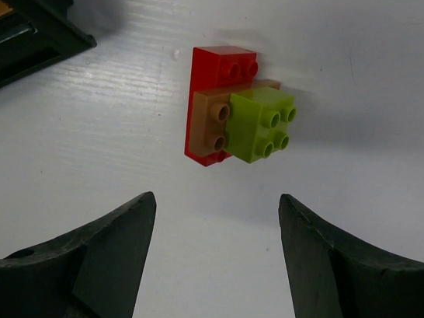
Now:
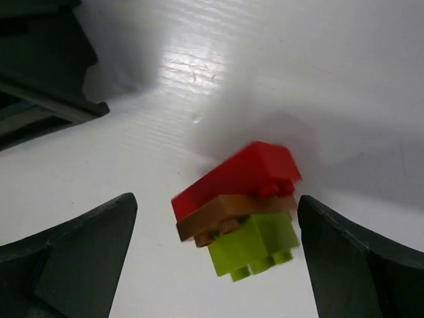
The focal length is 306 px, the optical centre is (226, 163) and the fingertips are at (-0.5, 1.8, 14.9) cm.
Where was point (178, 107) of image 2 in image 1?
[156, 44]
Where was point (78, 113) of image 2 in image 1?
[72, 40]
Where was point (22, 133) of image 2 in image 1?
[2, 76]
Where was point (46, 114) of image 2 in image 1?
[36, 45]
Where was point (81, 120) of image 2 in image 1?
[70, 51]
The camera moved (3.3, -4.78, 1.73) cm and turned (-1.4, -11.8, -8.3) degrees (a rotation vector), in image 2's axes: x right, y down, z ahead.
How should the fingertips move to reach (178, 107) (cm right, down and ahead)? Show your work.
Match in image 1: (156, 44)
Lens distortion: small
Corrected for the turn = (156, 44) rotated by (1.4, 11.8, 8.3) degrees = (238, 33)
Disparity in y = 33 − 107 = -74 px
Pixels from centre = 33 − 163 = -130 px
Depth = (focal length × move down − pixels from centre × move ahead) ÷ disparity = (306 × (-4.78) − (-130) × 1.73) ÷ (-74) = (-1462.68 − (-224.9)) ÷ (-74) = -1237.78 ÷ (-74) = 16.7 cm
Right of the camera = (x − centre x) × depth ÷ focal length = (178 − 226) × 16.7 ÷ 306 = -2.6 cm
Down from the camera = (y − centre y) × depth ÷ focal length = (107 − 163) × 16.7 ÷ 306 = -3.1 cm
From the fingertips = (right, down, depth) − fingertips = (-2.6, -3.1, 16.7) − (-0.5, 1.8, 14.9) = (-2.1, -4.9, 1.8) cm
Between the fingers? no
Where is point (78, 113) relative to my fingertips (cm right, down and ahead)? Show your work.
Match in image 1: (72, 40)
Lens distortion: small
Corrected for the turn = (72, 40) rotated by (1.4, 11.8, 8.3) degrees = (161, 25)
Disparity in y = 25 − 113 = -88 px
Pixels from centre = 25 − 163 = -138 px
Depth = (focal length × move down − pixels from centre × move ahead) ÷ disparity = (306 × (-4.78) − (-138) × 1.73) ÷ (-88) = (-1462.68 − (-238.74)) ÷ (-88) = -1223.94 ÷ (-88) = 13.9 cm
Right of the camera = (x − centre x) × depth ÷ focal length = (78 − 226) × 13.9 ÷ 306 = -6.7 cm
Down from the camera = (y − centre y) × depth ÷ focal length = (113 − 163) × 13.9 ÷ 306 = -2.3 cm
From the fingertips = (right, down, depth) − fingertips = (-6.7, -2.3, 13.9) − (-0.5, 1.8, 14.9) = (-6.2, -4.1, -1.0) cm
Between the fingers? no
